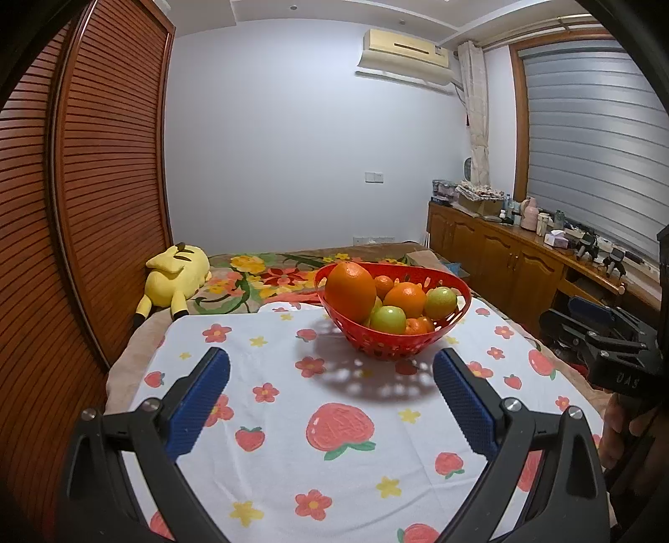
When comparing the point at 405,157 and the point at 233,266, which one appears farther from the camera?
the point at 405,157

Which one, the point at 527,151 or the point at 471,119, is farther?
the point at 471,119

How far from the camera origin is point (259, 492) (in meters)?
0.179

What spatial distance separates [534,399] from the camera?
263 millimetres

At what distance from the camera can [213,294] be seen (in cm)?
102.8

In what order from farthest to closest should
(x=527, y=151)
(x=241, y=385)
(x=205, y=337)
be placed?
(x=527, y=151), (x=205, y=337), (x=241, y=385)

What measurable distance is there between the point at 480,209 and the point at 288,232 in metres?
1.596

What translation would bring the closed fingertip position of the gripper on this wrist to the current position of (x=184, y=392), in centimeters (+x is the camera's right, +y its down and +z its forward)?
(-5.3, 0.7, -5.6)

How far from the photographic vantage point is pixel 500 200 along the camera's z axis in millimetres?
1621

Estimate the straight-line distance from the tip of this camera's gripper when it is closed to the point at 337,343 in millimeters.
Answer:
289

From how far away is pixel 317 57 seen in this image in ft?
5.159

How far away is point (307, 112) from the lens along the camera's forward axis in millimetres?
1792

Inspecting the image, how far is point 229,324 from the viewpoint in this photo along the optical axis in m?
0.443

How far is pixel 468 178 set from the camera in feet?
6.952

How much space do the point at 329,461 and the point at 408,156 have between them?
240.4 centimetres

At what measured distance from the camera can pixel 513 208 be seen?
1.590 metres

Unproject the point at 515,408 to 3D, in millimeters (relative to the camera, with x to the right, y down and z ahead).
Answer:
(61, 44, 61)

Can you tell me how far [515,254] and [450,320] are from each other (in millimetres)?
1398

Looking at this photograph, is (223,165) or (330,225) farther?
(330,225)

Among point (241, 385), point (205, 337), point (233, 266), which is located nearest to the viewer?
point (241, 385)

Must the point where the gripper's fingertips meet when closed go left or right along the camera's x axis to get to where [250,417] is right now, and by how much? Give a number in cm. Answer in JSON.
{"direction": "left", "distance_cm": 9.9}

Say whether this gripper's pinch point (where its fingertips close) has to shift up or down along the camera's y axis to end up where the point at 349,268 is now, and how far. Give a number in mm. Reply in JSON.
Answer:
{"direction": "up", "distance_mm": 47}

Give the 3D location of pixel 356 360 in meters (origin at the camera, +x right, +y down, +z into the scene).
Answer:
(0.036, 0.126, 0.374)

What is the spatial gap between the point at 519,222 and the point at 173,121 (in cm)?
289.2

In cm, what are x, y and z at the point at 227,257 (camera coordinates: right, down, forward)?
(-60.9, -11.9, 140.6)

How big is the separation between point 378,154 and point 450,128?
86.0 cm

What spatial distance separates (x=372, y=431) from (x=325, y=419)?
0.059m
